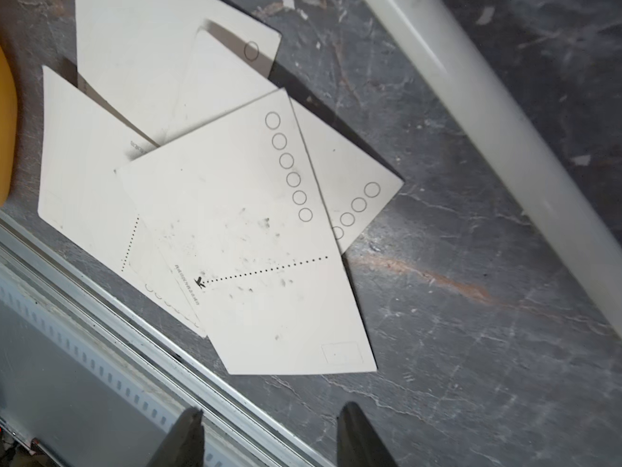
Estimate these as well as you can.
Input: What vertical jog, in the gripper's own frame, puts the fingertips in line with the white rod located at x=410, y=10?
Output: 10.4 centimetres up.
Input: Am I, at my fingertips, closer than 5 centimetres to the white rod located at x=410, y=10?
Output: No.
